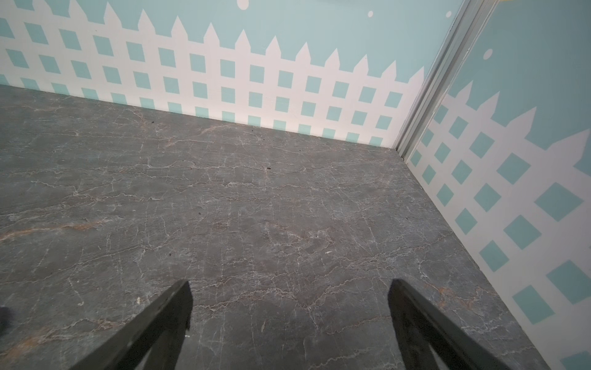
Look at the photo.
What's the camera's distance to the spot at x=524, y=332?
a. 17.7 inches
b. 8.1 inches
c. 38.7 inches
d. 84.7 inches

b.

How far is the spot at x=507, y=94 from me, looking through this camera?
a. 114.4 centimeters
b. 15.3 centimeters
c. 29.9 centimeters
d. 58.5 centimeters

c.

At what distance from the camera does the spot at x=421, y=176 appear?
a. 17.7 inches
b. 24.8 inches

a.

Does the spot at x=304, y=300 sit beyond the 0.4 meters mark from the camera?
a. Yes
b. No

b.

